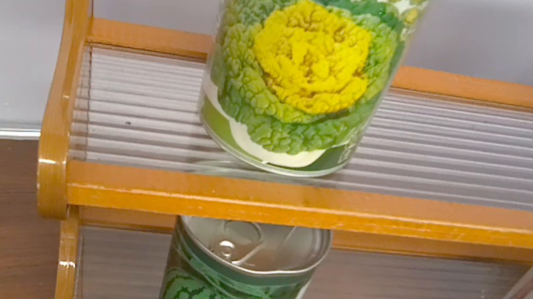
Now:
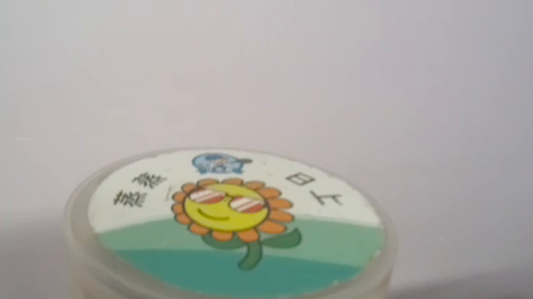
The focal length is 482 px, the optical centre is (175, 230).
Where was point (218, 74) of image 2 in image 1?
out of view
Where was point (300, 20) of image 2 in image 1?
out of view
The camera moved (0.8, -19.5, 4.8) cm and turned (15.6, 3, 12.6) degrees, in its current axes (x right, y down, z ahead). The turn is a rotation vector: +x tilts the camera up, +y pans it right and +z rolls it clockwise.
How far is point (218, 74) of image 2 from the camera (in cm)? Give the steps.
In image 1: out of view, so can't triangulate
Depth ≈ 32.1 cm
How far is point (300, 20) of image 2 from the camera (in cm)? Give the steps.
In image 1: out of view, so can't triangulate
Depth ≈ 32.3 cm
